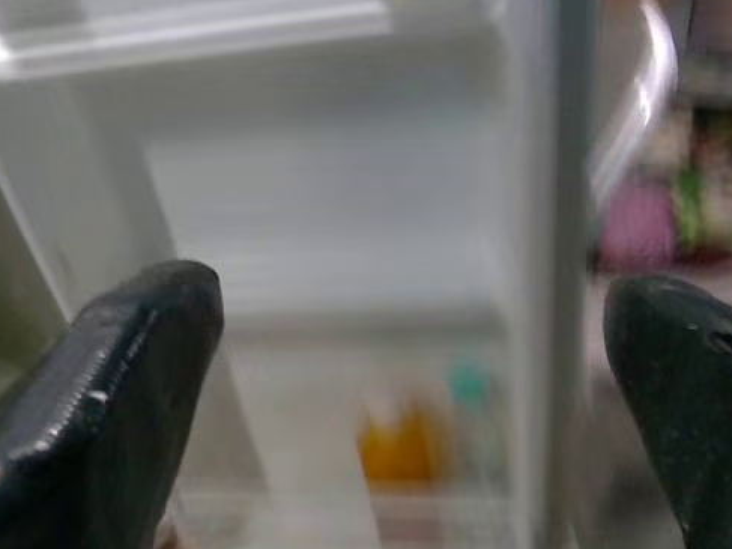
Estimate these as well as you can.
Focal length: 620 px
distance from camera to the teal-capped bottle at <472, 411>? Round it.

Approx. 0.57 metres

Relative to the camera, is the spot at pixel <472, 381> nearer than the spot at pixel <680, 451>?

No

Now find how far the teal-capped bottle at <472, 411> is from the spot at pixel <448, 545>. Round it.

Approx. 0.15 metres

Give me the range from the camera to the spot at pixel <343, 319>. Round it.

Approx. 0.48 metres

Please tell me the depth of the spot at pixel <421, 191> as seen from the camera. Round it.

Approx. 0.47 metres

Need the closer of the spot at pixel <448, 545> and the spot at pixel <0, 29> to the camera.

The spot at pixel <0, 29>

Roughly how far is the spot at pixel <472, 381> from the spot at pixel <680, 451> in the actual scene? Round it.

Approx. 0.49 metres

